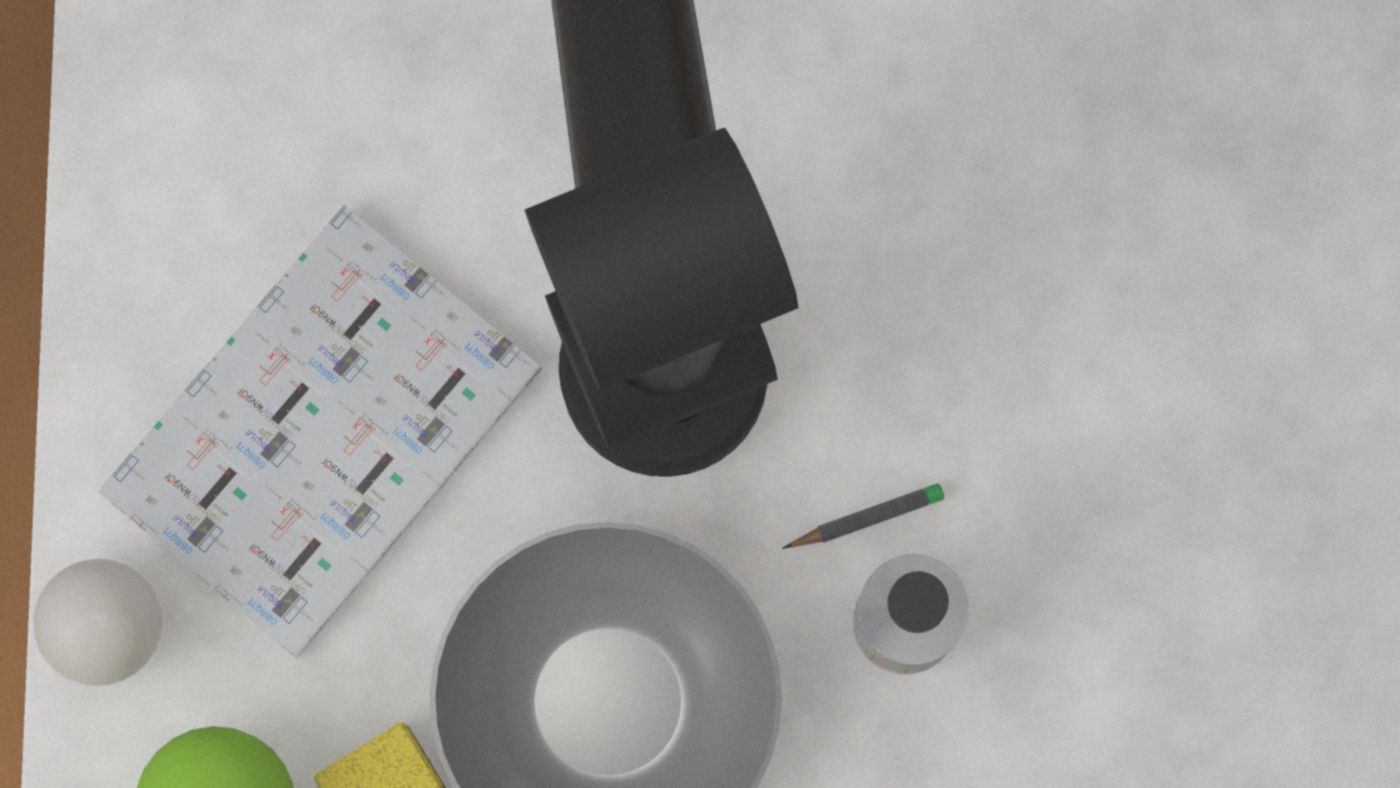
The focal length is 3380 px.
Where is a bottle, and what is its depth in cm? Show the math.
Location: (910, 614)
Edge pixels: (868, 578), (950, 649)
Span in pixels = √((950 - 868)² + (649 - 578)²) = 108 px
True span ≈ 5.5 cm
Depth = focal length · true span / span in pixels = 3380 · 5.5 / 108 = 172.1 cm
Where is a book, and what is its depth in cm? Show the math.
Location: (320, 431)
Edge pixels: (197, 575), (441, 286)
Span in pixels = √((441 - 197)² + (575 - 286)²) = 378 px
True span ≈ 20.2 cm
Depth = focal length · true span / span in pixels = 3380 · 20.2 / 378 = 180.6 cm
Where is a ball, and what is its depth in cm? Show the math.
Location: (97, 622)
Edge pixels: (74, 681), (121, 563)
Span in pixels = √((121 - 74)² + (681 - 563)²) = 127 px
True span ≈ 6.5 cm
Depth = focal length · true span / span in pixels = 3380 · 6.5 / 127 = 173.0 cm
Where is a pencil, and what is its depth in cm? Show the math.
Location: (871, 516)
Edge pixels: (782, 548), (942, 490)
Span in pixels = √((942 - 782)² + (548 - 490)²) = 170 px
True span ≈ 9.1 cm
Depth = focal length · true span / span in pixels = 3380 · 9.1 / 170 = 180.9 cm
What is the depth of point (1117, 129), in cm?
184.3
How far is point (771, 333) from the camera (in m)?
1.827
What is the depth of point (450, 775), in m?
1.749
